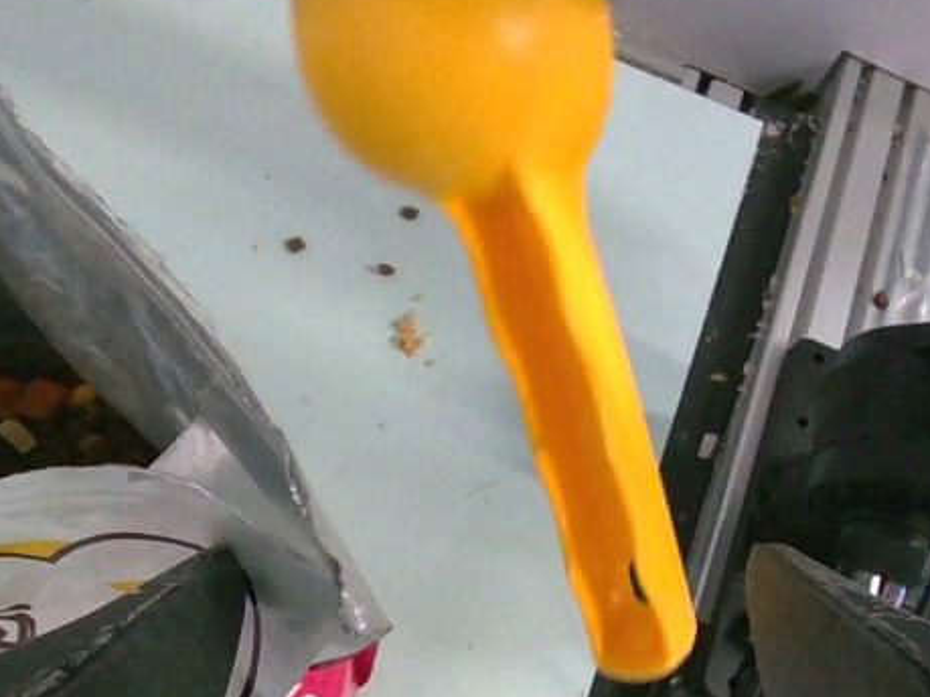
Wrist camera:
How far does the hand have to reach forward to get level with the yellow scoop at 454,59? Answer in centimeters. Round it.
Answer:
7 centimeters from the fingertips.
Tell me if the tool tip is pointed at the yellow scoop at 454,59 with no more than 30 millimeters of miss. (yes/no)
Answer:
No
